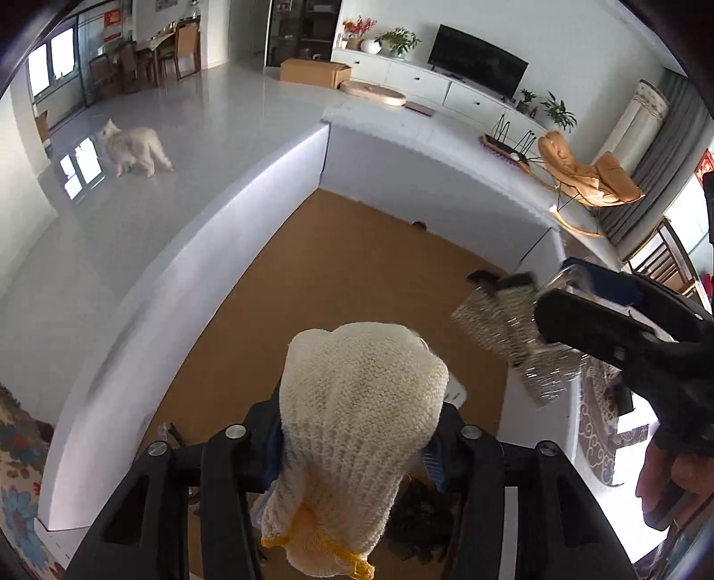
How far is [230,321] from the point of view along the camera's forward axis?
237 mm

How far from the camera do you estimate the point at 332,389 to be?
0.272 ft

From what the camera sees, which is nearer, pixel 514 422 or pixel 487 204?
pixel 514 422

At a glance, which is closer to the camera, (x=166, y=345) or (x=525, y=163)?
(x=166, y=345)

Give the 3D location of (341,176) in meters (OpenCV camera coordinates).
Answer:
(-0.011, -0.165, 0.314)

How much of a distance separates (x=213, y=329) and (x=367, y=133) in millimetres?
259

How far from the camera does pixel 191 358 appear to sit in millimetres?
214

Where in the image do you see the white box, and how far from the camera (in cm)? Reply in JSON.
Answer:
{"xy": [250, 192], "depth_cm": 20.7}

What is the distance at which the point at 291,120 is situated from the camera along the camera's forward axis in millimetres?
1498

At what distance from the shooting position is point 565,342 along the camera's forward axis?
0.236ft

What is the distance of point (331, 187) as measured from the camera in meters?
0.331

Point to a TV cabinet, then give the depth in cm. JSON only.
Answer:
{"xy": [446, 84], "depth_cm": 178.7}

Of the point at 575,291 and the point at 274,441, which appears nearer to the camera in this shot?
the point at 274,441

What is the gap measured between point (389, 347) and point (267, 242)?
0.777ft

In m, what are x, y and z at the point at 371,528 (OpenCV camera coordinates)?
(0.008, 0.077, 0.075)

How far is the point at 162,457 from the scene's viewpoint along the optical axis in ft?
0.196

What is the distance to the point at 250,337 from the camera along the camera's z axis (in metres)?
0.235

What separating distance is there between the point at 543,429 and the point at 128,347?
1.014 ft

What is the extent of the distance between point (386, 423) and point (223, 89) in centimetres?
311.3

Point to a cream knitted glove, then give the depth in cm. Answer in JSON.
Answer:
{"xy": [358, 428], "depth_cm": 7.7}
